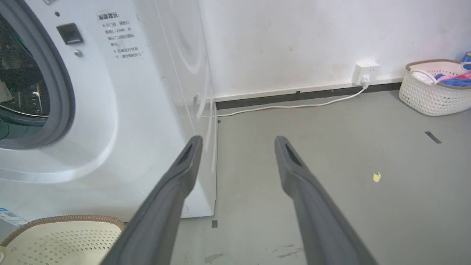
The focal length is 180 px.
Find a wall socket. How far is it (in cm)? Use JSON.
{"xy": [367, 68], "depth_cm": 76.3}
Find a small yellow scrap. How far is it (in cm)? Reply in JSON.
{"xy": [376, 176], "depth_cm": 54.9}
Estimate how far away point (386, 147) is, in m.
0.625
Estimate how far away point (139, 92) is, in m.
0.232
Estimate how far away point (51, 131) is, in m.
0.290
